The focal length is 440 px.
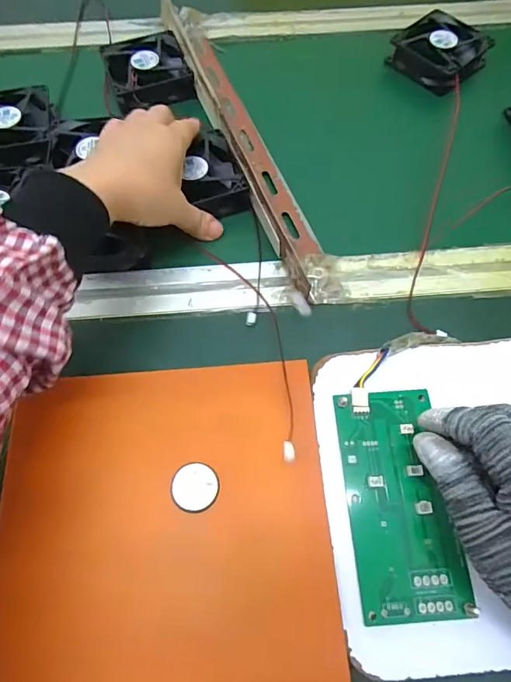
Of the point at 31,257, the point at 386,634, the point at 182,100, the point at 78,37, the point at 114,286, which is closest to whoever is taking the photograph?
the point at 31,257

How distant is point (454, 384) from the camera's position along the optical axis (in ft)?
1.010

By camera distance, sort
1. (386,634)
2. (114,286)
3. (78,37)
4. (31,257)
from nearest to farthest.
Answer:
(31,257) → (386,634) → (114,286) → (78,37)

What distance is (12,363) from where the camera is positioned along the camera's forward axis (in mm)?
226

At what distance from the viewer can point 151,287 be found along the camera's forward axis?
364 mm

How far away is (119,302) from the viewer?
0.357 meters

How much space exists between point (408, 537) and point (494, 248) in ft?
0.832

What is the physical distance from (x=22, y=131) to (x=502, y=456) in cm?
46.9

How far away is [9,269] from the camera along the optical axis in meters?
0.219

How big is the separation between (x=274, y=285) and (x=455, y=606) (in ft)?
0.814

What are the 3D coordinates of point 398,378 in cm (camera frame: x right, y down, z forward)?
(9.9, 2.6, 30.7)

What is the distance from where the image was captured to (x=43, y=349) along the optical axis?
234 mm

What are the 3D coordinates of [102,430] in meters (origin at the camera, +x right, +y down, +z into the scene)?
(-0.099, 0.058, 0.287)

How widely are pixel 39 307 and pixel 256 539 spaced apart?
18.3cm

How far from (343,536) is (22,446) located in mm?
208

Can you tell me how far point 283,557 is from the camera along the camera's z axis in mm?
265

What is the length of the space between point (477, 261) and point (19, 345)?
0.347 m

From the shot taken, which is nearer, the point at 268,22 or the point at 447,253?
the point at 447,253

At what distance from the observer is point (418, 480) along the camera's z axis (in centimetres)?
28.0

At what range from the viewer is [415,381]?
1.009ft

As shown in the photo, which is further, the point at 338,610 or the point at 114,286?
the point at 114,286

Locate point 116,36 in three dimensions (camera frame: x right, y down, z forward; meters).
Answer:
(-0.156, -0.343, 0.499)

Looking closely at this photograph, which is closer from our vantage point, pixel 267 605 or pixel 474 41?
pixel 267 605
